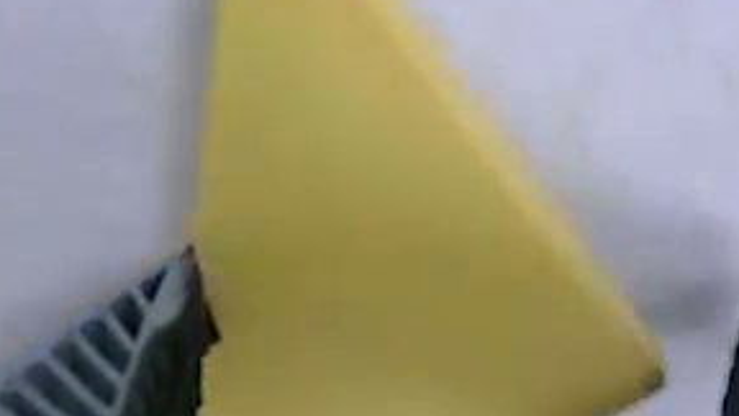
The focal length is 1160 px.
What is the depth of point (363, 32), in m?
0.11
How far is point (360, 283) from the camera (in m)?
0.12
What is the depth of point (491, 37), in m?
0.12
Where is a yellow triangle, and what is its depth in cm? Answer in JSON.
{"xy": [422, 327], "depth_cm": 11.9}
